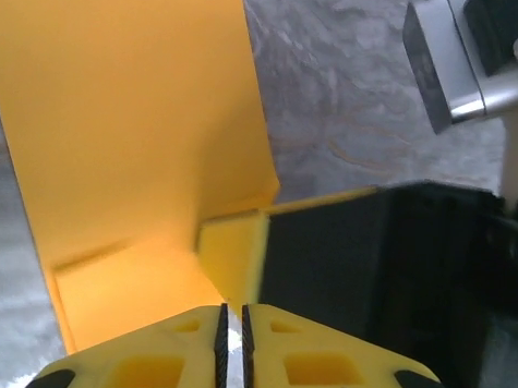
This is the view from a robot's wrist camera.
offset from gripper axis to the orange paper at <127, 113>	Left by 37 mm, then up by 25 mm.
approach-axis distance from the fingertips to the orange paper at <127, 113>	71 mm.
